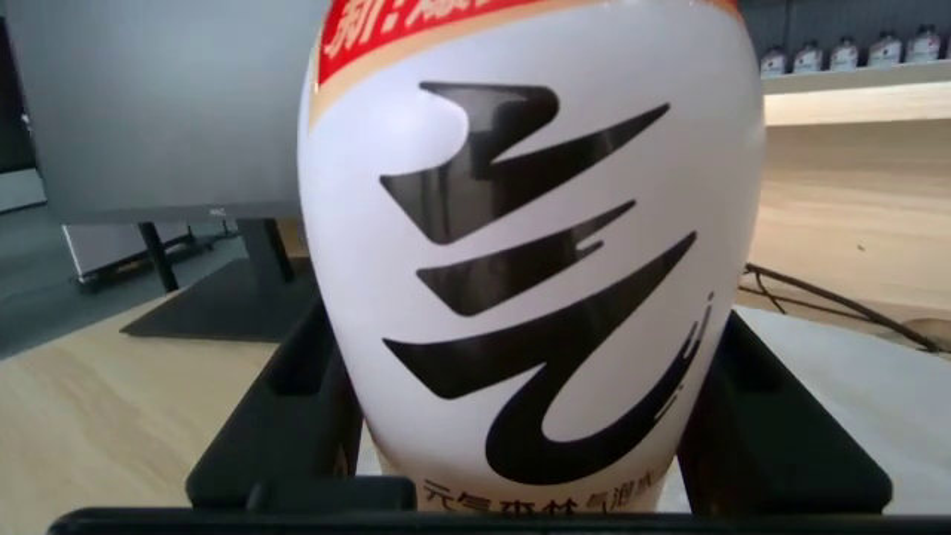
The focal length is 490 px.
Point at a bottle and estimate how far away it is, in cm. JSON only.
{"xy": [529, 185], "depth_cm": 5.6}
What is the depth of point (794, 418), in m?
0.073
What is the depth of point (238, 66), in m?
0.470
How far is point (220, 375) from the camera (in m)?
0.417
